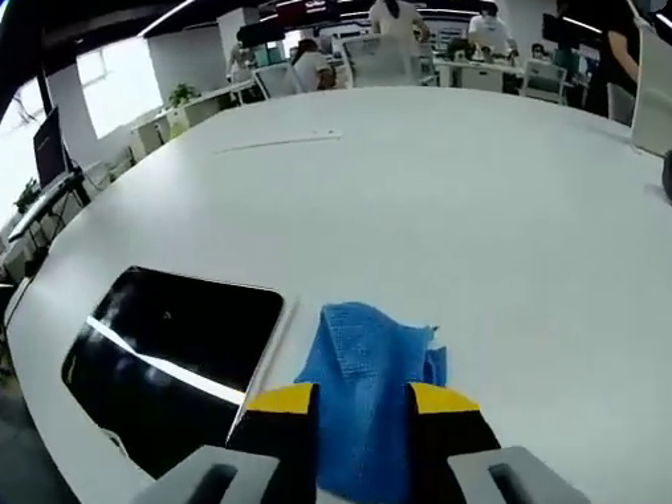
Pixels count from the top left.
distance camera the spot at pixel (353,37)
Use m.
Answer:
About 1.345m
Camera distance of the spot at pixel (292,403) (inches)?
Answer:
About 3.3in
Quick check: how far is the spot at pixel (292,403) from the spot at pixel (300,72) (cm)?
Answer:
About 221.1cm
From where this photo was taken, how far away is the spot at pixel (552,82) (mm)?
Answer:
About 1705mm
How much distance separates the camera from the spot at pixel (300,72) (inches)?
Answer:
About 69.8in
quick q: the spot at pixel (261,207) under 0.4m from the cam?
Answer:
Yep
